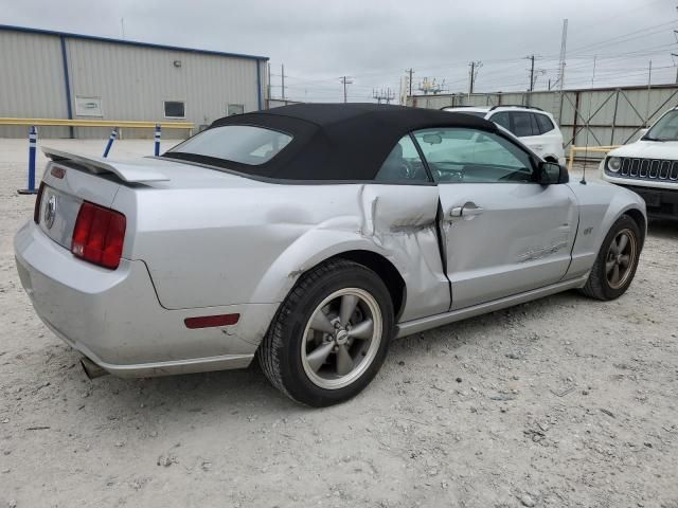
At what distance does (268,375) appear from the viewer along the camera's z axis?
2.65m

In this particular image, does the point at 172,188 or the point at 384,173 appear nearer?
the point at 172,188

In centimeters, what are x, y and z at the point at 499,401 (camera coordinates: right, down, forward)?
(84, 77, 291)

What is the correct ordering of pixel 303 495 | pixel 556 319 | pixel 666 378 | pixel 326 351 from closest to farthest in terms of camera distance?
pixel 303 495, pixel 326 351, pixel 666 378, pixel 556 319

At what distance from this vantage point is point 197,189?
2.32 m

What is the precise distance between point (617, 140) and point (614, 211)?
680 inches

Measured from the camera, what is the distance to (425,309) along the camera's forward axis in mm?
3104

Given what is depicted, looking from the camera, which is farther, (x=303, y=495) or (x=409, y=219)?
(x=409, y=219)

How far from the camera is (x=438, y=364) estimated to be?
3.33m

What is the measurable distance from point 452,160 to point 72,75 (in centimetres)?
2441

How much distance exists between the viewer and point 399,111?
3262 mm

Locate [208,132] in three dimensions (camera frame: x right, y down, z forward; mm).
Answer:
(-840, -778, 3578)

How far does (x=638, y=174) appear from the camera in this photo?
24.6 feet

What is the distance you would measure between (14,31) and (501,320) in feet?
81.0

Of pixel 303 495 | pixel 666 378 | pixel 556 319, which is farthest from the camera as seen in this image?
pixel 556 319

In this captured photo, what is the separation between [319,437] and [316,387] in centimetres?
24

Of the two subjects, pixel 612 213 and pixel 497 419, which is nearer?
pixel 497 419

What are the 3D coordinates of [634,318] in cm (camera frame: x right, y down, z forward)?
(221, 48, 418)

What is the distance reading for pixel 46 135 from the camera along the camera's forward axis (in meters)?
23.2

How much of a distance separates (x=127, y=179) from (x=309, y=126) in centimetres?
106

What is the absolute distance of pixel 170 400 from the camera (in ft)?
9.37

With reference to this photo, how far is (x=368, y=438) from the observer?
101 inches

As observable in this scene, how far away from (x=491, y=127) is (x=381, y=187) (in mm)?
1199
